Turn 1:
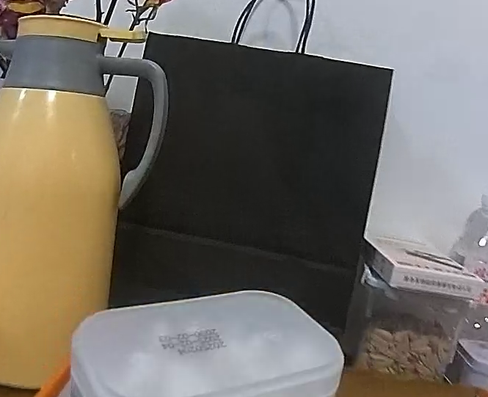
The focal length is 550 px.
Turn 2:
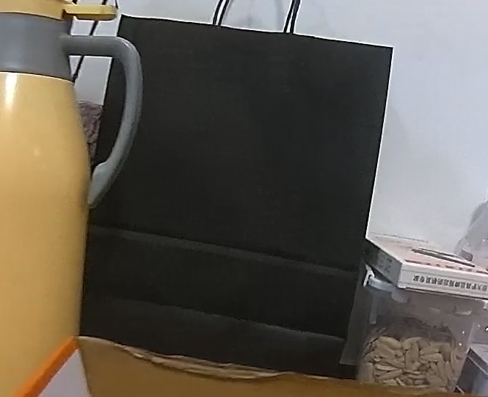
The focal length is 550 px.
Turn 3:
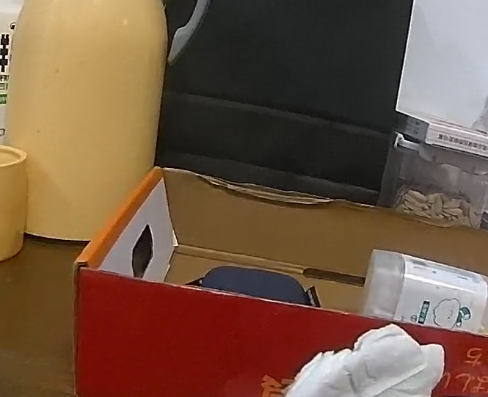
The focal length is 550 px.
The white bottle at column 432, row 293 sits 0.314m from the camera.
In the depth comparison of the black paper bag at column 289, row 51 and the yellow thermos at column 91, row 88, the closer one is the yellow thermos.
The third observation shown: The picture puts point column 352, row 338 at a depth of 0.230m.
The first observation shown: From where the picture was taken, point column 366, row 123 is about 0.520m away.
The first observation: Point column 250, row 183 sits 0.545m from the camera.
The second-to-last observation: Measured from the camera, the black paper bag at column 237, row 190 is 0.488m away.
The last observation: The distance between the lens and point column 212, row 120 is 0.574m.
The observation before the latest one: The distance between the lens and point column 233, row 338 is 0.489m.
